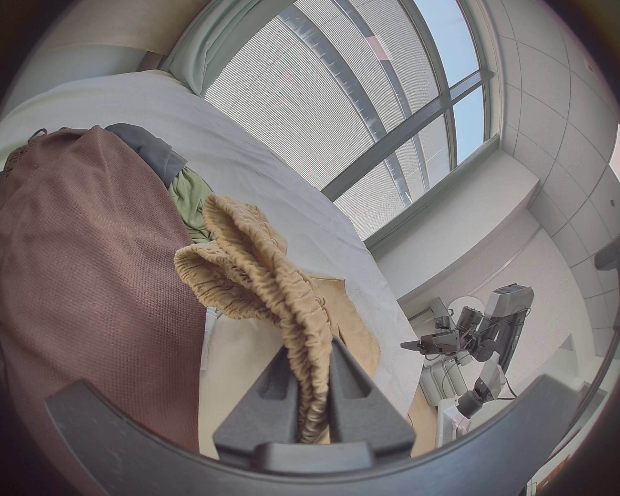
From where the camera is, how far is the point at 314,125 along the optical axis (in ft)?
3.539

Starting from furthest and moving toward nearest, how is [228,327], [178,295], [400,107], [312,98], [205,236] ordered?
1. [400,107]
2. [312,98]
3. [205,236]
4. [228,327]
5. [178,295]

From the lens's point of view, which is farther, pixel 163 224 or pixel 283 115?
pixel 283 115

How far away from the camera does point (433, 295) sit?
82.77 inches

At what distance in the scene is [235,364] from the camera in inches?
6.22

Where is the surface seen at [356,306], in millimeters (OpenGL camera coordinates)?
(148, -182, -500)

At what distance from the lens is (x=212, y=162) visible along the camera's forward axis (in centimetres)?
34.8

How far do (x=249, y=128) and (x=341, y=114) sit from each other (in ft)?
2.289

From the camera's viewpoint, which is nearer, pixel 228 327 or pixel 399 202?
pixel 228 327

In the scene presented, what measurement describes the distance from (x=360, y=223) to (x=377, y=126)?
42.94 inches

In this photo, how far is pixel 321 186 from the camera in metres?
1.577

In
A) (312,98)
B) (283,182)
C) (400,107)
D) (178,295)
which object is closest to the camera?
(178,295)

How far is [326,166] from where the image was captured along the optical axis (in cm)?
141.6

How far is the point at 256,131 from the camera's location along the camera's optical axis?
38.33 inches

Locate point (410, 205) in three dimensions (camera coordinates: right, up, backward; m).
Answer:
(1.304, 0.555, -1.931)

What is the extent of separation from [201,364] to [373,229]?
2269mm

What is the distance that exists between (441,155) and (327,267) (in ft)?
7.393

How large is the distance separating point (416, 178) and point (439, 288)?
1.664 meters

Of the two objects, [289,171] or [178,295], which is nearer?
[178,295]

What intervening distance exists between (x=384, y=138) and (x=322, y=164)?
0.658m

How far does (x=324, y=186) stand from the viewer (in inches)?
62.61

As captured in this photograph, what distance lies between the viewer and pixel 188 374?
103 mm

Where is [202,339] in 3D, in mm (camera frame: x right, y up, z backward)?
(-106, -90, -135)
